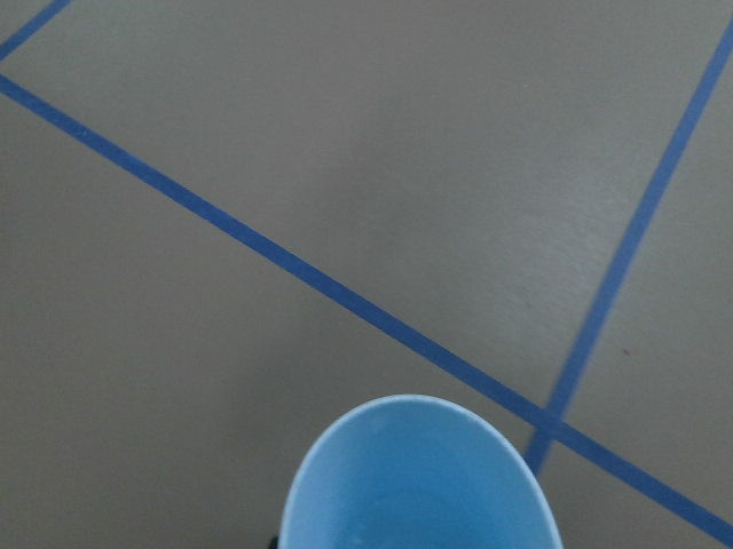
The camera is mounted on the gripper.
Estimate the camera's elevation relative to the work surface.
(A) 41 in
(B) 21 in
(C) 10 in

(C)

